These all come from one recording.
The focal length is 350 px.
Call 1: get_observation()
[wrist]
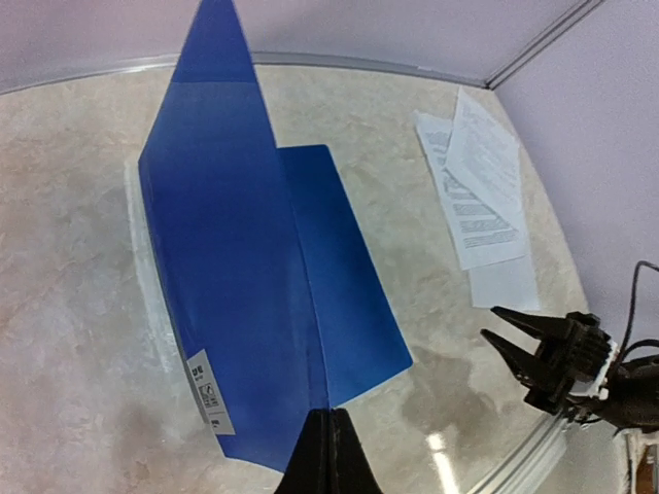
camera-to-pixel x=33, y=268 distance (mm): 268
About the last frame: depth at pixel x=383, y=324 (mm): 424
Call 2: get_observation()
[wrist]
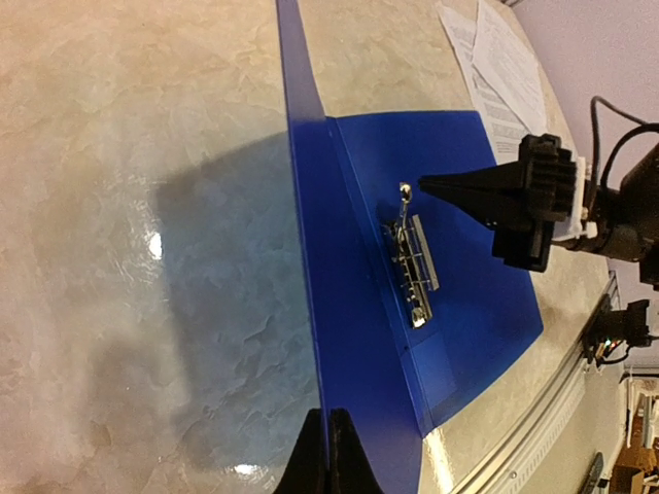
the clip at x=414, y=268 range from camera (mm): 305
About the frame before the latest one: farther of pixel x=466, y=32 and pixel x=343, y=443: pixel x=466, y=32
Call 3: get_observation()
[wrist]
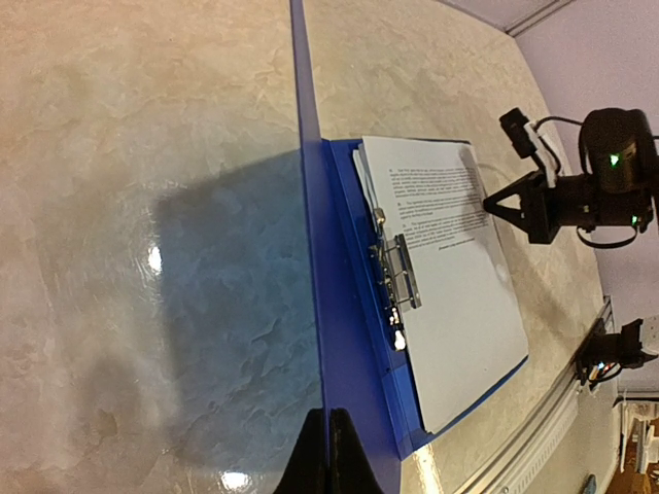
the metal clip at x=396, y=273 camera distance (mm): 311
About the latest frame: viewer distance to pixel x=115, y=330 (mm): 201
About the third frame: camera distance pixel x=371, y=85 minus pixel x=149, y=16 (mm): 120
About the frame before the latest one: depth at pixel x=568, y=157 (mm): 146
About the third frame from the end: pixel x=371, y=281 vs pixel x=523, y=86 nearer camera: pixel x=371, y=281
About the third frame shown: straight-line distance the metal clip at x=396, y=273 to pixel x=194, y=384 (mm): 194
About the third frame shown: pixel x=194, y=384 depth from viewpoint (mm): 220
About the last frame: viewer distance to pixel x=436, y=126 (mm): 418
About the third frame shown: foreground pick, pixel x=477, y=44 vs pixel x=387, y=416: pixel x=387, y=416
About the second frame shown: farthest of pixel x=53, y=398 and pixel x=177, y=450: pixel x=177, y=450
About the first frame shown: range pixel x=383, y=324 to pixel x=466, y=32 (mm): 605
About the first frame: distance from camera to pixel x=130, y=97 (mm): 372
